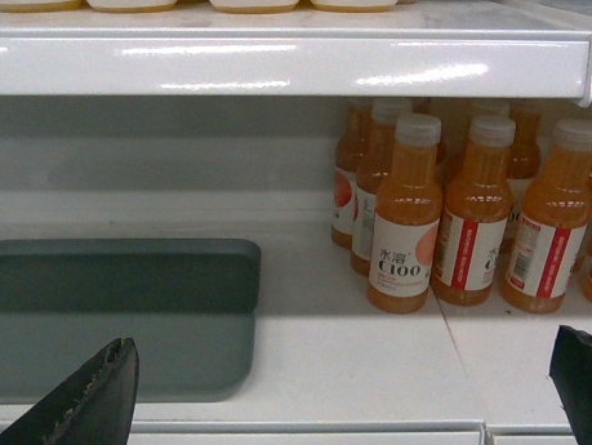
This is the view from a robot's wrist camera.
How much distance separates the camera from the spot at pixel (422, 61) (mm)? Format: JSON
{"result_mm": 280}
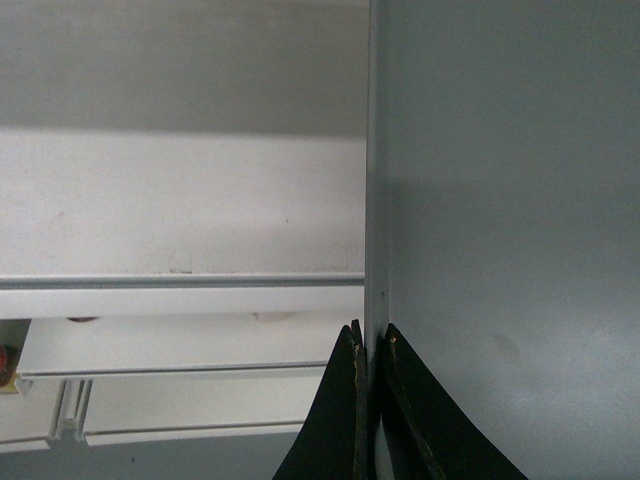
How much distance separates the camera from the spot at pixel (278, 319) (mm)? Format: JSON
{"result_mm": 557}
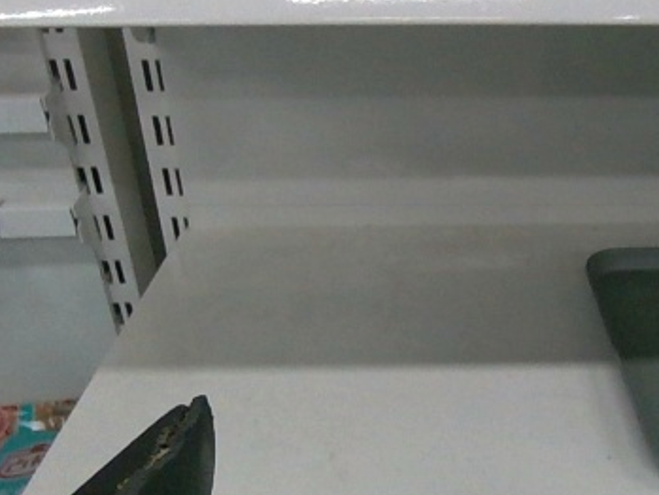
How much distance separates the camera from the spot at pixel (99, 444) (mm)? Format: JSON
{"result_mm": 487}
